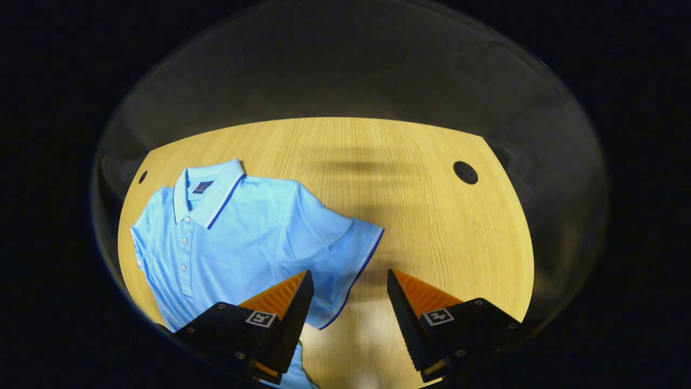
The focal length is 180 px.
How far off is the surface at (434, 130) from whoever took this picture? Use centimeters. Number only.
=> 28
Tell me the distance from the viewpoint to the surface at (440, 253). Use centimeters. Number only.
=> 17
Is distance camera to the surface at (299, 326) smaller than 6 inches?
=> Yes
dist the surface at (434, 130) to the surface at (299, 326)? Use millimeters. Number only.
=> 373
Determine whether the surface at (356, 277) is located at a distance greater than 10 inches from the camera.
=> No
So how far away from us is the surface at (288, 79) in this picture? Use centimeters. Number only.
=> 19
